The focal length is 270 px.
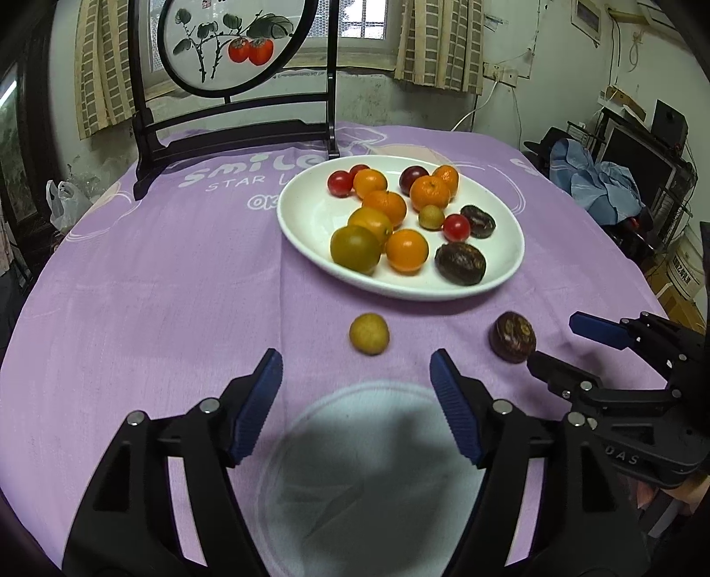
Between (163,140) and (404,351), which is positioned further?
(163,140)

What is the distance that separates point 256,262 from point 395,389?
0.159 m

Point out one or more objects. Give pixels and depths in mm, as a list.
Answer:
- dark passion fruit (513, 343): 169 mm
- white plate (311, 218): 275 mm
- small yellow-green fruit (368, 334): 170 mm
- round painted screen (231, 129): 376 mm

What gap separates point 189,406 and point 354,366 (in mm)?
117

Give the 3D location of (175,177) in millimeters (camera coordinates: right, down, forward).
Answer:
(-307, -179, 370)

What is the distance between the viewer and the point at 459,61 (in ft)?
2.173

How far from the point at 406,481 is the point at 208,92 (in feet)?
1.781

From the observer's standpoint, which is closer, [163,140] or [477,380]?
[477,380]

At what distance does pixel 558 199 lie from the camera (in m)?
0.368

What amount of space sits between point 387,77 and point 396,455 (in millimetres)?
1123

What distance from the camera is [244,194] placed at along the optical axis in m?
0.312

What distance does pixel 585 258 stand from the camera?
0.867 ft

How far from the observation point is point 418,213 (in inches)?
11.83

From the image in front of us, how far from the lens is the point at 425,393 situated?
0.164m

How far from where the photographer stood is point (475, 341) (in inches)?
7.54

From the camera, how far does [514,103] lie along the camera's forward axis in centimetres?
89.6

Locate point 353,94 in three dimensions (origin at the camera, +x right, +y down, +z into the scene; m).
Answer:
(-0.007, -0.717, 0.866)

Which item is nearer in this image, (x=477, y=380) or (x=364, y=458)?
(x=477, y=380)
